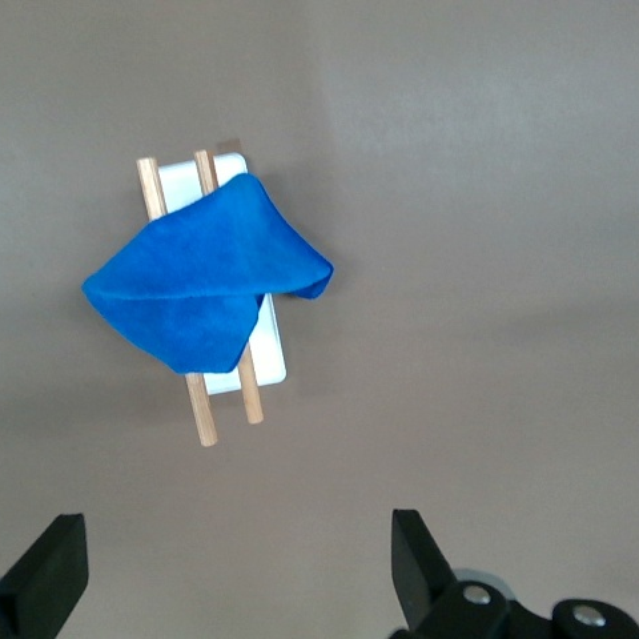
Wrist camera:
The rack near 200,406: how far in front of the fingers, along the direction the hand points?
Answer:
About 27.1 centimeters.
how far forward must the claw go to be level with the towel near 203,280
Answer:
Close to 24.8 centimeters.
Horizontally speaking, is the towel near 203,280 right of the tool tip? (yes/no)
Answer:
No.
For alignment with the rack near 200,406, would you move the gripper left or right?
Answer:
Hmm, left.
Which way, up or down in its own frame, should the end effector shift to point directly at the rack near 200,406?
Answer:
For pointing at the rack near 200,406, the required vertical shift in the gripper's frame is down.
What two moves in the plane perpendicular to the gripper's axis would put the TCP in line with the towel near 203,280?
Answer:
You'd move 4.6 centimeters to the left and 7.6 centimeters up.
